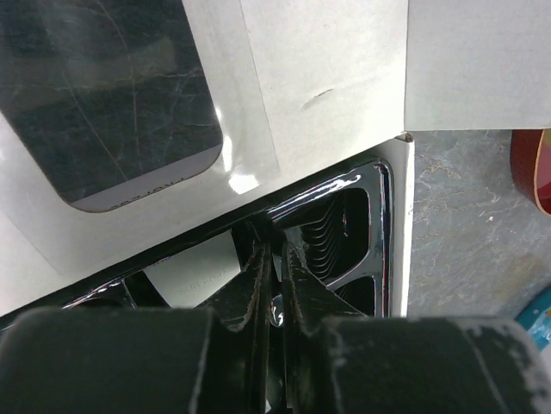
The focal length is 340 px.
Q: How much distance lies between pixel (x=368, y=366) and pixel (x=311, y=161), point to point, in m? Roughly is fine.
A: 0.11 m
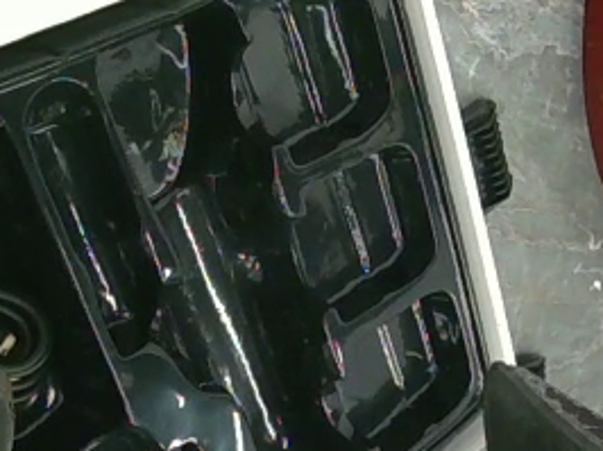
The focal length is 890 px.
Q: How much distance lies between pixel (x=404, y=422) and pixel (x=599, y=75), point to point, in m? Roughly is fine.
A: 0.23 m
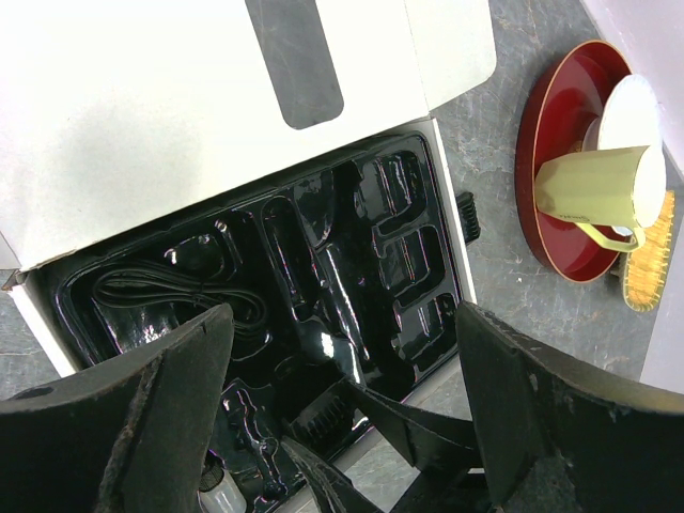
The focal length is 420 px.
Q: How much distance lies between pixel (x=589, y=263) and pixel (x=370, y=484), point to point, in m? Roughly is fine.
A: 0.42 m
